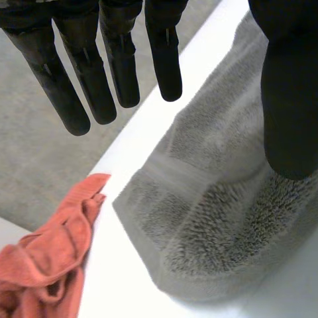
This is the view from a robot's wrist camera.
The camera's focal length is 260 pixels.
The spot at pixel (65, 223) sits 44.2 cm from the camera.
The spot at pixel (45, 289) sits 31.3 cm from the camera.
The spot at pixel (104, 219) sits 38.7 cm from the camera.
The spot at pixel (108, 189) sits 45.7 cm from the camera.
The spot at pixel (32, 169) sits 60.8 cm from the camera.
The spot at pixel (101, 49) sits 59.8 cm from the camera.
